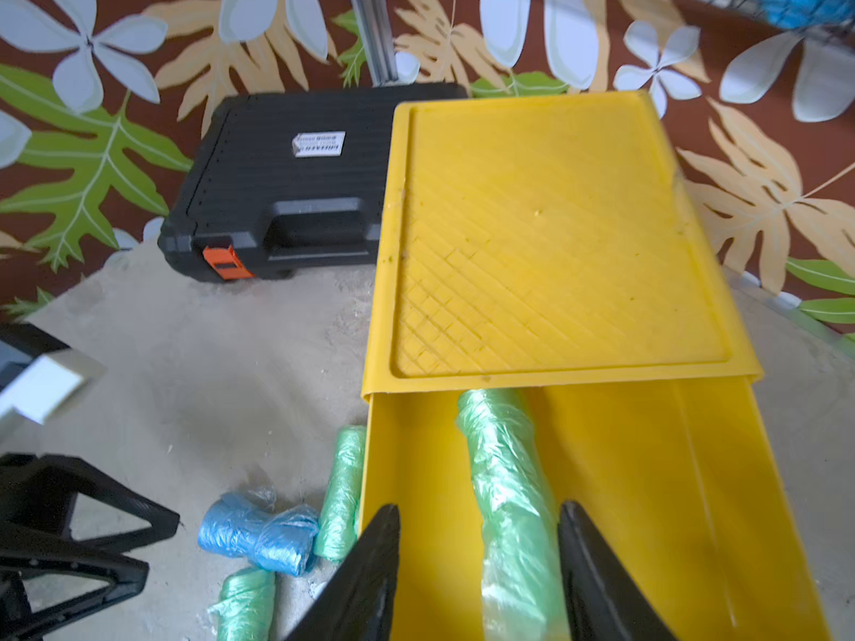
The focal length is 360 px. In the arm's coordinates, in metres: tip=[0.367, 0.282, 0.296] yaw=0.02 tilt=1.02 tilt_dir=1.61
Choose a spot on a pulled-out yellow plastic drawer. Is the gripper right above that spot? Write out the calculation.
Pulled-out yellow plastic drawer: pixel (690, 498)
Where the gripper would land: (484, 540)
Gap right in the picture ≈ 0.117 m
Gap up in the picture ≈ 0.021 m
Picture right, in the arm's axes = (cos(yaw), sin(yaw)) = (cos(0.02), sin(0.02)) = (1.000, 0.020)
Picture up, in the arm's axes = (-sin(yaw), cos(yaw)) = (-0.020, 1.000)
Move = gap right * picture right + gap up * picture up = 0.117 * (1.000, 0.020) + 0.021 * (-0.020, 1.000) = (0.117, 0.023) m
New position = tip + move = (0.367, 0.282) + (0.117, 0.023) = (0.484, 0.305) m
Length of the move = sqrt(0.117^2 + 0.023^2) = 0.119 m
Lined up (within 0.02 m)? 0.119 >= 0.02, so no
